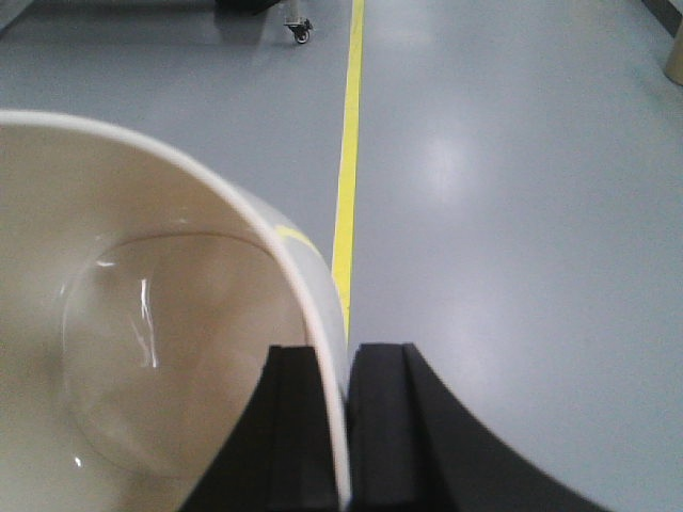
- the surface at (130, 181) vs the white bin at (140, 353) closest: The surface at (130, 181)
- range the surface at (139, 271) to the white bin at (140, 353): 3.2 cm
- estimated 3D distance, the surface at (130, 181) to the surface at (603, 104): 213.0 cm
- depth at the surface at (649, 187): 164.2 cm
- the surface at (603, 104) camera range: 196.5 cm
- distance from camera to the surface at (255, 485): 7.7 cm
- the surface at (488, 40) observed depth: 232.5 cm
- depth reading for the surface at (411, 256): 146.5 cm
